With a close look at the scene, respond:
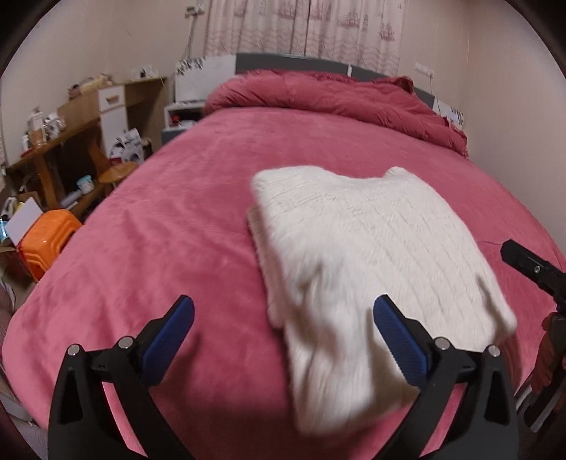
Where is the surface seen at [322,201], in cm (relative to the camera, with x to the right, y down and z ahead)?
(3.5, -3.0, 18.3)

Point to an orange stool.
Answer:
(44, 241)

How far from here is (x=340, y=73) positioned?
4.464ft

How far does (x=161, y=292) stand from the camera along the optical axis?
161 mm

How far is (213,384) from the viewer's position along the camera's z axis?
0.114 meters

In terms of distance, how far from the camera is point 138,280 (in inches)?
6.47

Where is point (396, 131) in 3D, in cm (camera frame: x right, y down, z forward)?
(60.0, -55.4, 93.6)

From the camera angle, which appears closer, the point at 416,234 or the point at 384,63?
the point at 416,234

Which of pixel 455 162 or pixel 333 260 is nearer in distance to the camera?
pixel 333 260

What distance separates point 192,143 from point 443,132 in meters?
1.406

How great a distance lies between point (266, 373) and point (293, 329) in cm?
4.3

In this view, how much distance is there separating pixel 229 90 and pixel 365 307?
1147mm

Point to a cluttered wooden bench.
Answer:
[53, 141]

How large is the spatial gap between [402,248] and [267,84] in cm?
107.7

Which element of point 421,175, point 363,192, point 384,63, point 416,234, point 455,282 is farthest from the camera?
point 384,63

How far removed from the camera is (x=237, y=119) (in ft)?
2.149

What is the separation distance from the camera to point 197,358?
12.7cm

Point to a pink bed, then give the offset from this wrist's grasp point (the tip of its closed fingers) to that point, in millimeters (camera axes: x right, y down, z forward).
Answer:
[169,226], offset (-128, -47, 95)

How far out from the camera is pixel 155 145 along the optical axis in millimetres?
1702

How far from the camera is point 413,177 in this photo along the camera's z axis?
244 mm
